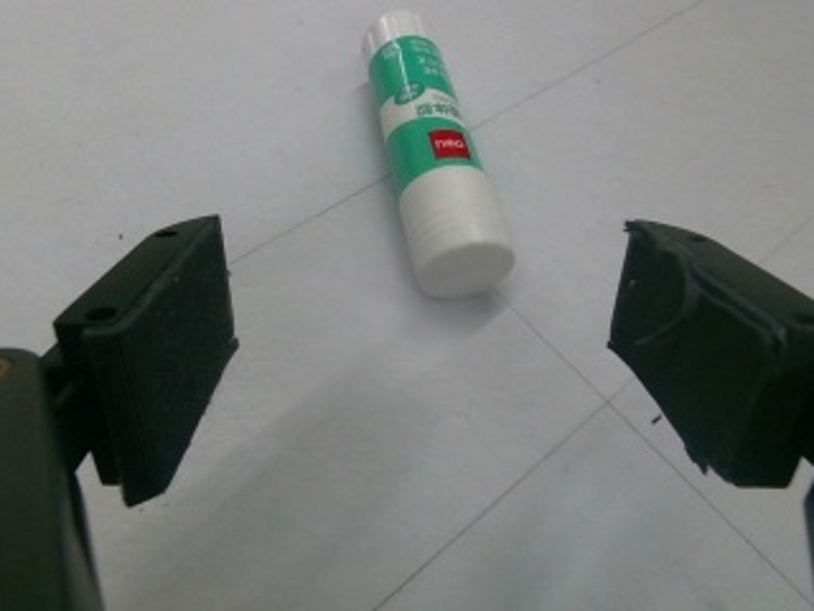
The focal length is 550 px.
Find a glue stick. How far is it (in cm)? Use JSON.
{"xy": [451, 220], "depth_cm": 13.6}
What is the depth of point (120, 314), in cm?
7.3
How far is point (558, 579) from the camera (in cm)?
11.6
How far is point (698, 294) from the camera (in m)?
0.082
